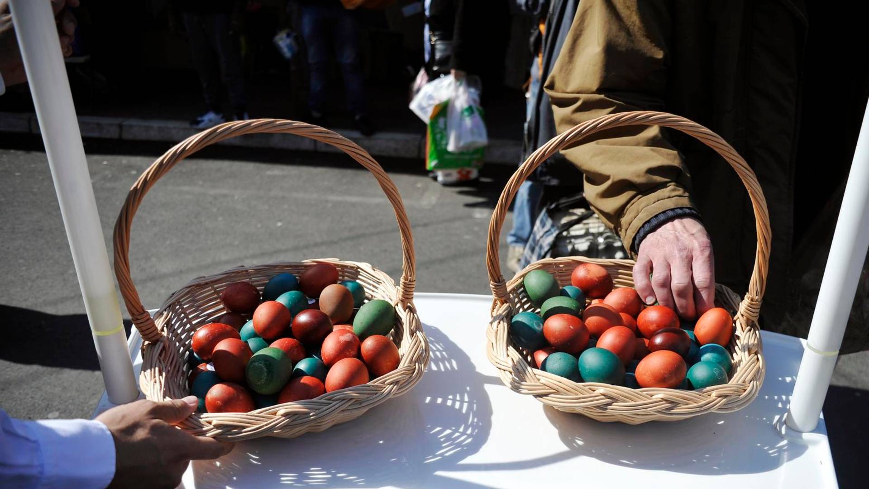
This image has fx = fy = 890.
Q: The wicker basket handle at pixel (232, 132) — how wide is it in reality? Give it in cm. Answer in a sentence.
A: Measured across, the wicker basket handle at pixel (232, 132) comes to 32.9 centimetres.
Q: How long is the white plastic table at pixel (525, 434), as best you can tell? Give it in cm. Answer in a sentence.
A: The true length of the white plastic table at pixel (525, 434), not its pixel size, is 84.0 centimetres.
